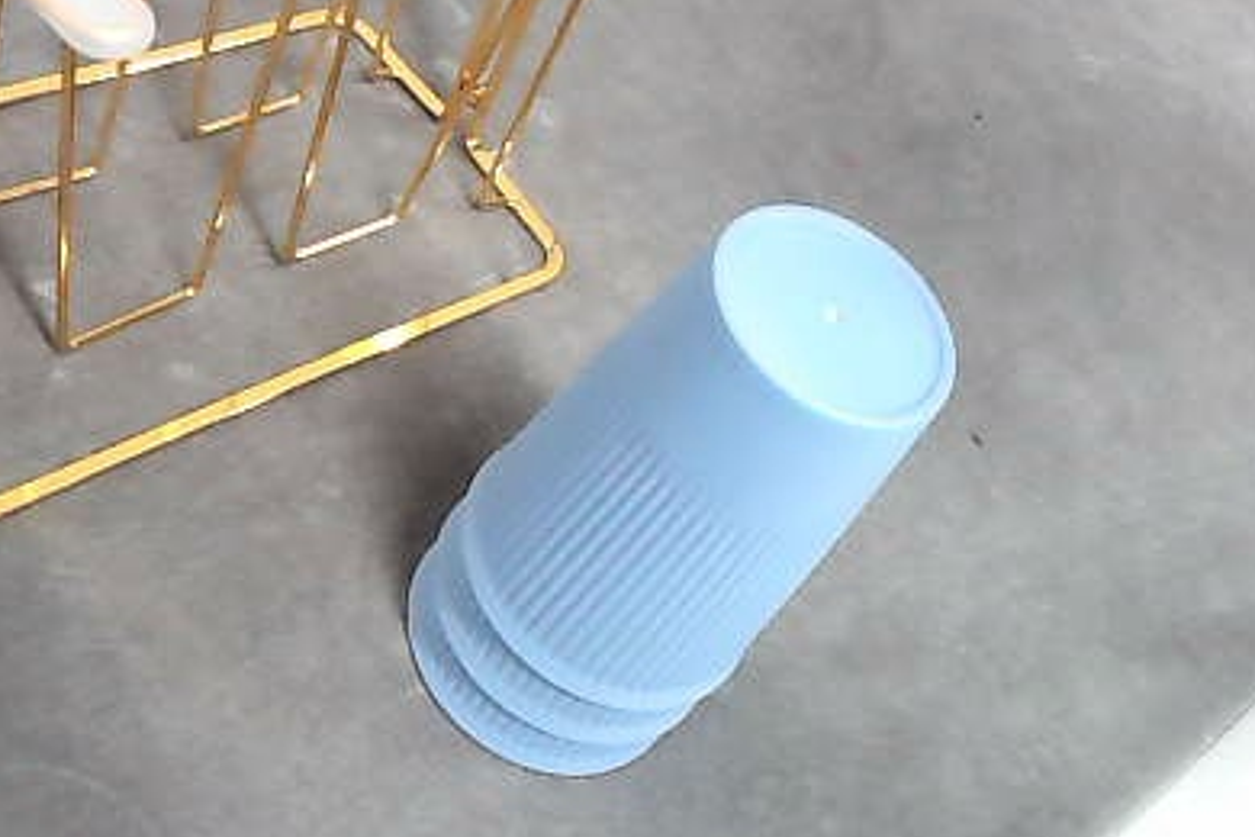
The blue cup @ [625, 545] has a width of 2.7 inches.
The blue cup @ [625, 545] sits 12.8 inches from the camera.
